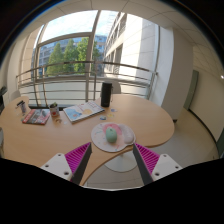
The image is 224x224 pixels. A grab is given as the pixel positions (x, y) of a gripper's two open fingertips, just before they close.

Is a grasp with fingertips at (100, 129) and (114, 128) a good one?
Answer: No

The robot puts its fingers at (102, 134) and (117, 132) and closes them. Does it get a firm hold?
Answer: Yes

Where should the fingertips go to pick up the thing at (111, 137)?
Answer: [[104, 132], [118, 140]]

